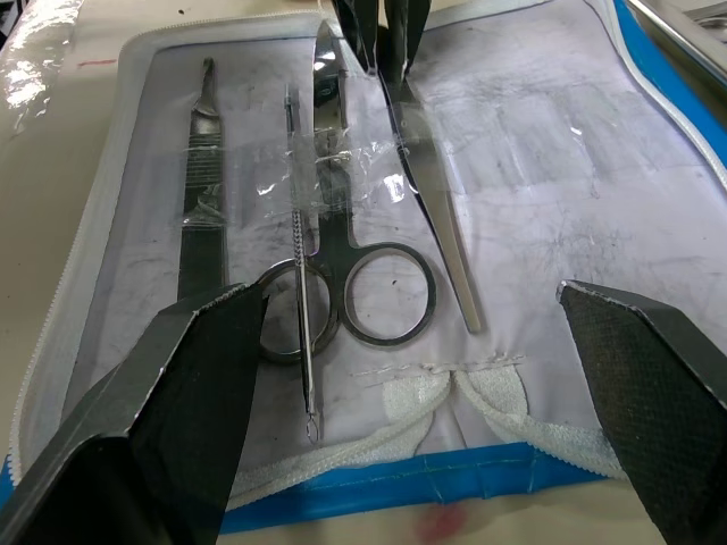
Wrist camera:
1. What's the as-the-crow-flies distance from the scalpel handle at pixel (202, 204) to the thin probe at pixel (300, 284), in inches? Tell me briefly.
About 1.5 inches, straight-line.
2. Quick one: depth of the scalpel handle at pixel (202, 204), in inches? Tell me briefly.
Somewhere near 4.8 inches.
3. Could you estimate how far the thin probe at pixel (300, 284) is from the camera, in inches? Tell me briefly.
Around 4.2 inches.
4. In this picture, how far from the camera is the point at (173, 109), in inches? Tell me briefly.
Roughly 5.9 inches.
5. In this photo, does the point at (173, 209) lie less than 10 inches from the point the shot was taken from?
yes
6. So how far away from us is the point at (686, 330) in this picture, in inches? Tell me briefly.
Somewhere near 2.7 inches.
